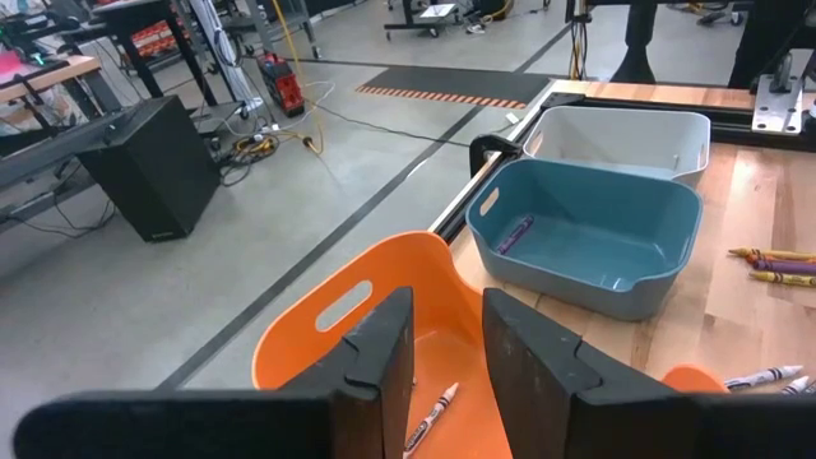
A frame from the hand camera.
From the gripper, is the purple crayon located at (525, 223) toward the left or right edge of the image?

right

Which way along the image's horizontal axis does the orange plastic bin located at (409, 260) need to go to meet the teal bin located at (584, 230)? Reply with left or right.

right

